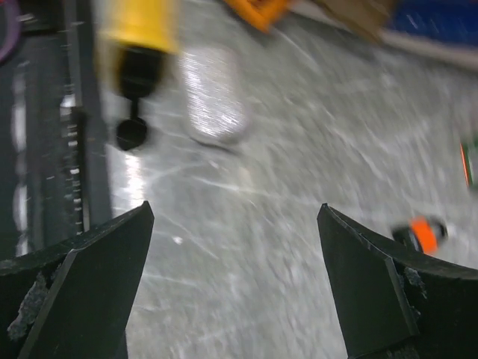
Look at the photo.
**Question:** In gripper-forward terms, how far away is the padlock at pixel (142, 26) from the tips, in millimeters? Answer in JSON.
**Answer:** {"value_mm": 42}

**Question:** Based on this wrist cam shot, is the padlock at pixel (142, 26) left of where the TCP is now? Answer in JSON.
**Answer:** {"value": true}

